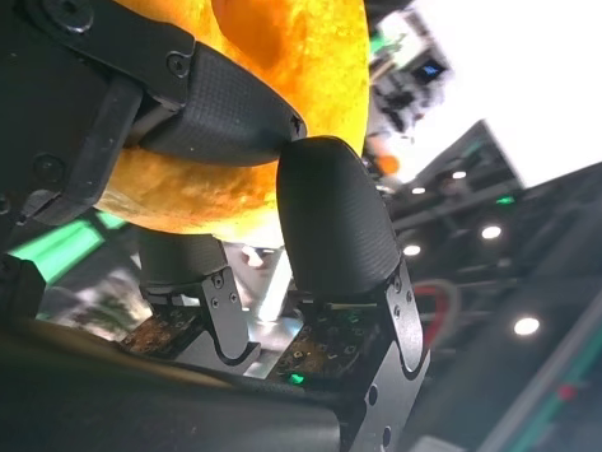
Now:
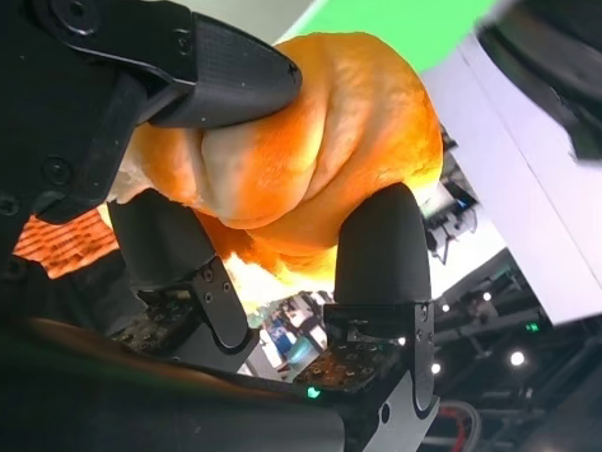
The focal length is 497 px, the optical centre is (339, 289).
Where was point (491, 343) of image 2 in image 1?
[465, 220]
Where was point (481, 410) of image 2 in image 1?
[459, 285]
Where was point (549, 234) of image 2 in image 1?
[520, 94]
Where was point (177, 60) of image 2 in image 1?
on the gripper
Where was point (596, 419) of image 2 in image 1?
[566, 280]
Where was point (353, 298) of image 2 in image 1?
moved
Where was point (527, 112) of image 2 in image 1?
out of view
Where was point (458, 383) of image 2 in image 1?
[436, 262]
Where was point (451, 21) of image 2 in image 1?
out of view
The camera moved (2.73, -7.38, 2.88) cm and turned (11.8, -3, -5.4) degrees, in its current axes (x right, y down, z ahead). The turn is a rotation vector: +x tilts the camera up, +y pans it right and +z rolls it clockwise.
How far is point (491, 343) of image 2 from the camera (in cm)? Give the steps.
In image 1: (465, 220)
Lens distortion: small
With the camera's turn undone = (465, 220) rotated by (-11.8, 3, 5.4) degrees = (494, 336)
Parallax in y = 336 - 343 = -7 px, too small to triangulate
Estimated depth ~ 539.4 cm
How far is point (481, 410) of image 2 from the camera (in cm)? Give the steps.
In image 1: (459, 285)
Lens distortion: small
With the camera's turn undone = (459, 285) rotated by (-11.8, 3, 5.4) degrees = (485, 402)
Parallax in y = 402 - 410 = -8 px, too small to triangulate
Estimated depth ~ 469.2 cm
